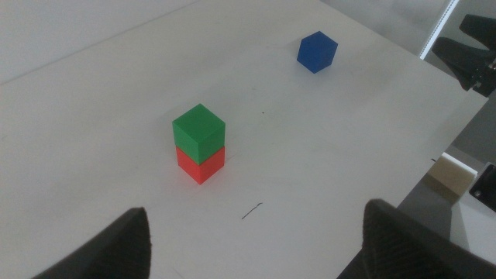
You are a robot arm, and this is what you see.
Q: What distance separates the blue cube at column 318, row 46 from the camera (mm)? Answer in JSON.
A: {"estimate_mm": 657}
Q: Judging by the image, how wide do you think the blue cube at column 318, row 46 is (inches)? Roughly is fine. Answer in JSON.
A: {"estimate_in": 3}
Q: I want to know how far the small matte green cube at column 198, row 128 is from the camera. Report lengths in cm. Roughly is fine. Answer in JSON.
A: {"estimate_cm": 46}
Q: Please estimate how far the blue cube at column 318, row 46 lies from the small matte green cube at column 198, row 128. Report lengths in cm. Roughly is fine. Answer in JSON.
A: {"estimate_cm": 32}
